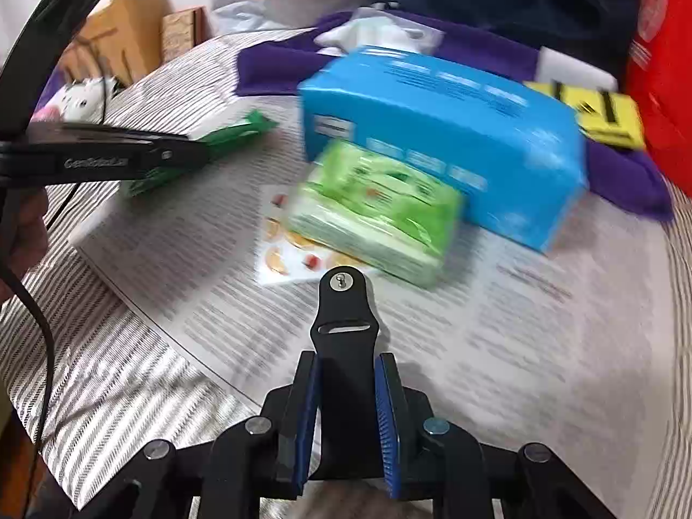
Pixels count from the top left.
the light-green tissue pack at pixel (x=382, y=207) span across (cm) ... 5.2
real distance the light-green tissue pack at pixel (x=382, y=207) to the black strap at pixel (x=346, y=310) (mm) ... 47
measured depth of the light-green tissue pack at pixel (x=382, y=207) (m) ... 0.143
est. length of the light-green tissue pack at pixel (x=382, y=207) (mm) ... 73
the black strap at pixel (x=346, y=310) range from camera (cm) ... 13.9
